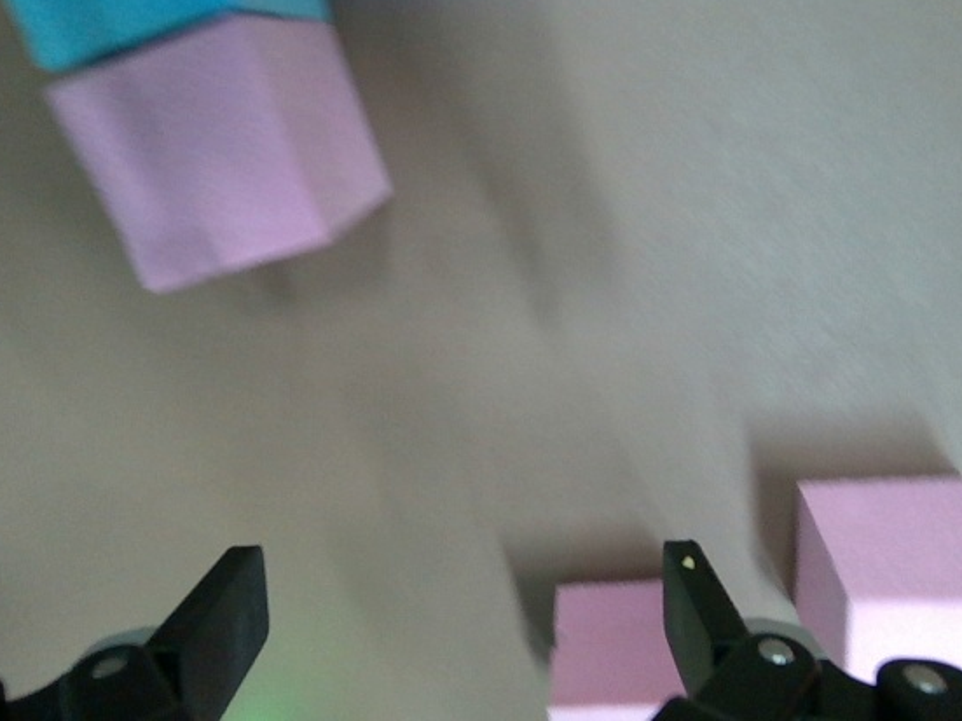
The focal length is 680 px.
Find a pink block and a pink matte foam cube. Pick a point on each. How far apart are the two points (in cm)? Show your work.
Pink block: at (220, 137), depth ~ 17.4 cm
Pink matte foam cube: at (613, 664), depth ~ 24.2 cm
Offset in the image plane ~ 20.6 cm
Depth offset = 24.2 - 17.4 = 6.8 cm
Total distance = sqrt(offset in the image plane**2 + depth offset**2) = sqrt(20.6**2 + 6.8**2) = 21.7 cm
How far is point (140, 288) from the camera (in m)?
0.27
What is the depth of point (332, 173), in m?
0.20
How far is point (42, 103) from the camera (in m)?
0.24
